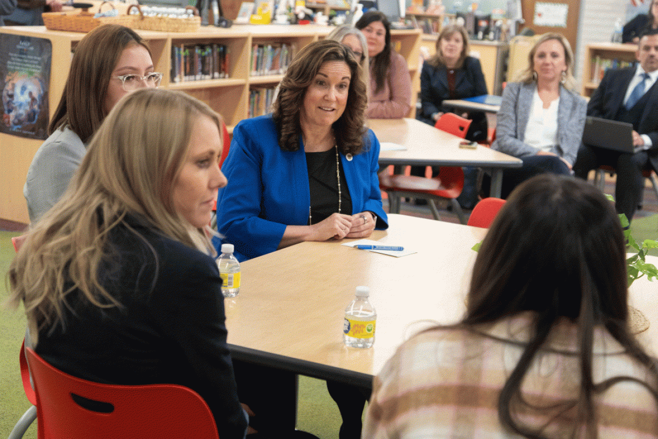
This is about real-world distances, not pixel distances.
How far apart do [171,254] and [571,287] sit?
0.65 metres

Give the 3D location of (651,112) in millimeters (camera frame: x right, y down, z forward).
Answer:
(2570, -854, 5652)

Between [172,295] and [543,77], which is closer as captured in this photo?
[172,295]

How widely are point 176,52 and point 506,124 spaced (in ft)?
8.06

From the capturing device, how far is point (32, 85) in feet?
14.5

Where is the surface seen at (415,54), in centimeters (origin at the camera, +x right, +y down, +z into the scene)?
(93, -178, 765)

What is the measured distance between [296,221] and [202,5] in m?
3.83

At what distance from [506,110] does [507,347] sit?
416cm

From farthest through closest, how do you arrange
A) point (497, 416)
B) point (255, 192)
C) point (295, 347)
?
point (255, 192)
point (295, 347)
point (497, 416)

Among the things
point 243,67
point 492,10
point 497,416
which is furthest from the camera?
point 492,10

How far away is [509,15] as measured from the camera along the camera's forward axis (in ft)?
38.5

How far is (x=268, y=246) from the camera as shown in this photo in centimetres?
253

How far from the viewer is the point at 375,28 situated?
215 inches

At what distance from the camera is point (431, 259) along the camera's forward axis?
2.39m

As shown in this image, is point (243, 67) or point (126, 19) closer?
point (126, 19)

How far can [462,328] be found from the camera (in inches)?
40.4

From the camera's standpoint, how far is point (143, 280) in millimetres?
1199

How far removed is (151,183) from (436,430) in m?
0.64

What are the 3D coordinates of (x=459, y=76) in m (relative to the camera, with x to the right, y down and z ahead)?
(1.21, -1.33, 6.59)

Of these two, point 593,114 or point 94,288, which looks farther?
point 593,114

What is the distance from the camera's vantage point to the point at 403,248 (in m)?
2.46

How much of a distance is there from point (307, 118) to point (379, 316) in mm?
1086

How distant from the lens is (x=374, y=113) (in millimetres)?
5469
